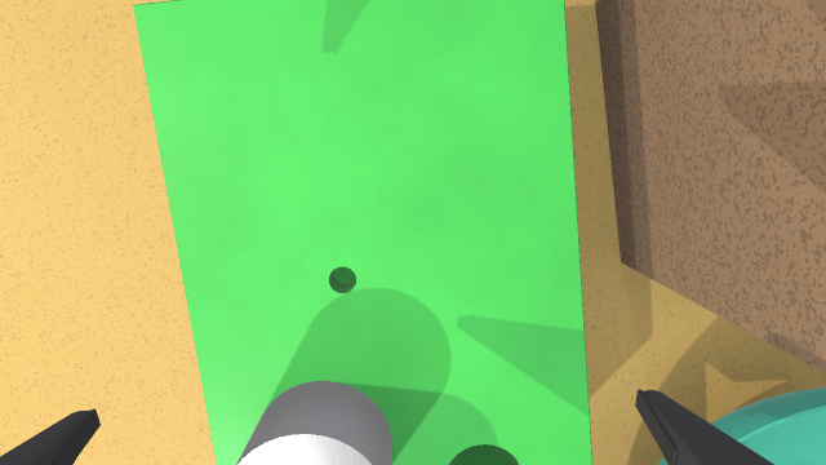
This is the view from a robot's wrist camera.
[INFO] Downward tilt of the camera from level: 81 degrees
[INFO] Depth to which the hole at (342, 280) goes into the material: 0.012m
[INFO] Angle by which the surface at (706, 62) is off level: 90 degrees
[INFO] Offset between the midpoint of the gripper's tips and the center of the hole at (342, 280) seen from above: 0.015m
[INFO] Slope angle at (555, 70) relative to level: 0 degrees
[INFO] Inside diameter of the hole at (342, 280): 0.009m
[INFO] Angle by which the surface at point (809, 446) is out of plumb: 65 degrees
